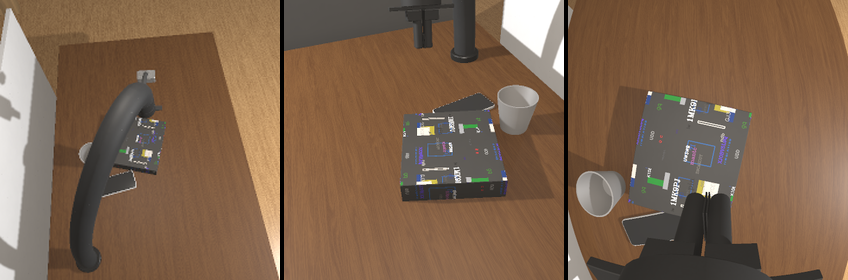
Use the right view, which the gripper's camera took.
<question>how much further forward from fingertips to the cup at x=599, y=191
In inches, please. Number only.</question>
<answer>7.8</answer>
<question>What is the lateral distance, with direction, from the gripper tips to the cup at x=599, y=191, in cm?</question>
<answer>27.1 to the left</answer>
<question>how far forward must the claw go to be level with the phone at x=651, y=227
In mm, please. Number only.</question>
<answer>195</answer>
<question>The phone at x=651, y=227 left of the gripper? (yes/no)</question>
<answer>Yes.</answer>
